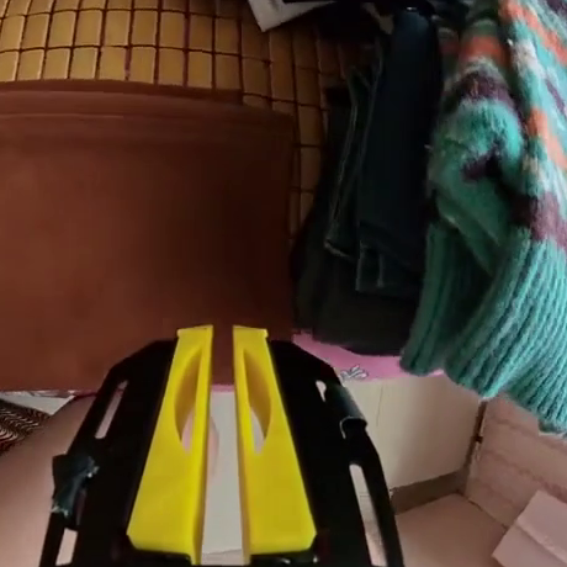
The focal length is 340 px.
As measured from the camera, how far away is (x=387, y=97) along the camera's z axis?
9.17 inches

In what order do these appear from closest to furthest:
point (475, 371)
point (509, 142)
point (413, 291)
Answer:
point (509, 142) < point (475, 371) < point (413, 291)

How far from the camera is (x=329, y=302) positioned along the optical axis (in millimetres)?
279

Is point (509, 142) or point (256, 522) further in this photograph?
point (509, 142)

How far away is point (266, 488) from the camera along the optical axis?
0.205 feet

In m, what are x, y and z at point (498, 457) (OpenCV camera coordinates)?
(0.864, 0.630, 1.100)

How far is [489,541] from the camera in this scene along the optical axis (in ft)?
3.067

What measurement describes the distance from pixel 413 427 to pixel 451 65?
1162 mm

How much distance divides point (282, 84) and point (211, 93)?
6.9cm

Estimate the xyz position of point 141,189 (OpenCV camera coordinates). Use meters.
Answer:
(-0.113, -0.079, 0.260)

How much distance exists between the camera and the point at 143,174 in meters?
0.261

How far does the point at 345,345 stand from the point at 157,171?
0.215 meters

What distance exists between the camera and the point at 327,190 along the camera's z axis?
29.7cm

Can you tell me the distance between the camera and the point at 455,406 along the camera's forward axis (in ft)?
3.888

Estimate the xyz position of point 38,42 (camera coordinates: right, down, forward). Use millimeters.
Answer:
(-206, -230, 221)

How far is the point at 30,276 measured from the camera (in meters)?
0.226

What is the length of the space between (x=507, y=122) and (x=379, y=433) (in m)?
1.102

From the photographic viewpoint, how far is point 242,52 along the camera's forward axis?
0.953 feet

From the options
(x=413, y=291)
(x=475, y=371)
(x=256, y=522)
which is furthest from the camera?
(x=413, y=291)

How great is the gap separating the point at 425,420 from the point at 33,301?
4.099 ft

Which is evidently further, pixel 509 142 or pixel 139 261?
pixel 139 261

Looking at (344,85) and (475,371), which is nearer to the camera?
(475,371)

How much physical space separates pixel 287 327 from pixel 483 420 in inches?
51.28
